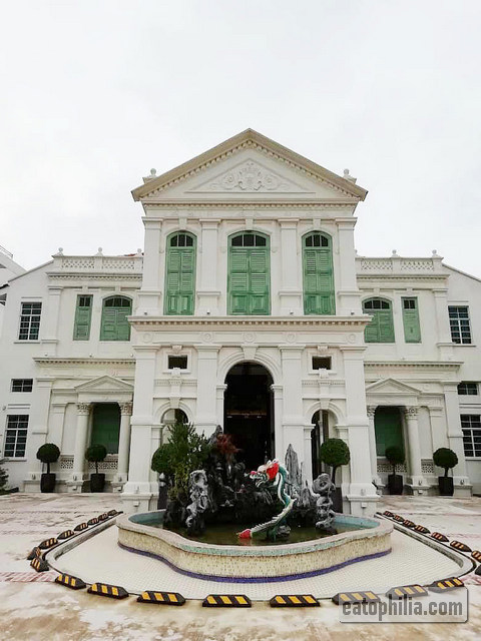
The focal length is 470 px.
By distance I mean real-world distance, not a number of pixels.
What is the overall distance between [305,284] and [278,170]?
4539 millimetres

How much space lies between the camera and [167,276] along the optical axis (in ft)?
54.9

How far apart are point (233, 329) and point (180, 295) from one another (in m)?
2.32

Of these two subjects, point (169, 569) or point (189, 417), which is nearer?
point (169, 569)

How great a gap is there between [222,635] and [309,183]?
14894 mm

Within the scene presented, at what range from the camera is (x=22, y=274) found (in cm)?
2377

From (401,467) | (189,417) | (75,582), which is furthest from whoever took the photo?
(401,467)

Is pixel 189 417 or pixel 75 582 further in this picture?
pixel 189 417

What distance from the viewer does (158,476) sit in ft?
48.2

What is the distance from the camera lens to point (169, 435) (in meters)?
17.5

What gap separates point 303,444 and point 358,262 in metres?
11.4

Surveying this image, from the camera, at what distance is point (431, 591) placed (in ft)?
23.7

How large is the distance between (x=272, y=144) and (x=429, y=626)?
15.5 m

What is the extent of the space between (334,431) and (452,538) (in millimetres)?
4929

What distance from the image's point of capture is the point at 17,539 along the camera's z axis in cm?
1114

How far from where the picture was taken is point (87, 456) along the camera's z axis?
20375mm

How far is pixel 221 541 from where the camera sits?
9.51 meters

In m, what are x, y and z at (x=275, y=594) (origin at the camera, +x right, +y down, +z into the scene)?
(0.54, 4.25, 7.22)

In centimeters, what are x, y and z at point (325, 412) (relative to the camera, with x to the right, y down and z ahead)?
(334, 362, 1838)

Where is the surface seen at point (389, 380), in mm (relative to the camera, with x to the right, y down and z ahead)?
(6680, 2677, 20906)

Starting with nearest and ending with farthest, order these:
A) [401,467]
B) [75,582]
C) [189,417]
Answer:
1. [75,582]
2. [189,417]
3. [401,467]

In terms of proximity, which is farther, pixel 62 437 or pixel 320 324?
pixel 62 437

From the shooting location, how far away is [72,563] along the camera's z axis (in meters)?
8.98
